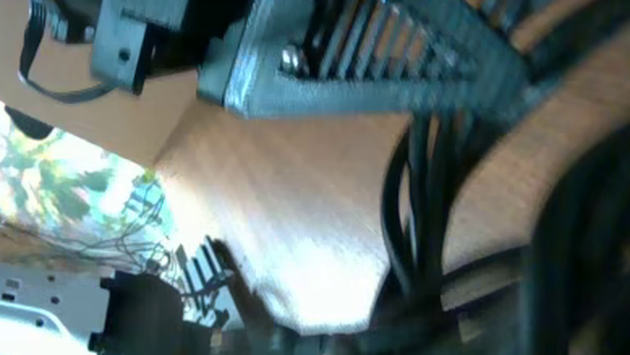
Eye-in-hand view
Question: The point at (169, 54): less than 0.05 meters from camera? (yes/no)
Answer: no

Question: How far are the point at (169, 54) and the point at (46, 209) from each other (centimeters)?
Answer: 297.6 centimeters

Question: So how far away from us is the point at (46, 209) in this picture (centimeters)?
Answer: 275.2 centimeters

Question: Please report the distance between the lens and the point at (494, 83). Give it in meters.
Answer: 0.149 meters

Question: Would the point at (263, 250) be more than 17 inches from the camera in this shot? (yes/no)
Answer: yes

